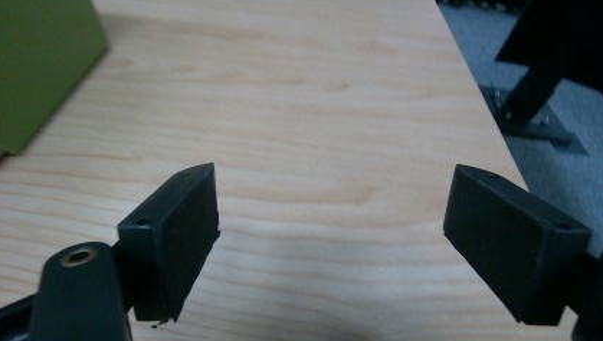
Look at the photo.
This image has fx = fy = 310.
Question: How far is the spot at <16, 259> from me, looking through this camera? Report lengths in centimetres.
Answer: 13.5

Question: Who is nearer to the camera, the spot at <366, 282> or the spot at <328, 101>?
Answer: spot at <366, 282>

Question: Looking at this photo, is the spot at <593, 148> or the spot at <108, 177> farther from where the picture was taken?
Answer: spot at <593, 148>

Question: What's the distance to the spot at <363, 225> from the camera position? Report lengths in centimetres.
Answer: 16.1

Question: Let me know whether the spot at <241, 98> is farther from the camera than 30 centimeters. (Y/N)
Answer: N.

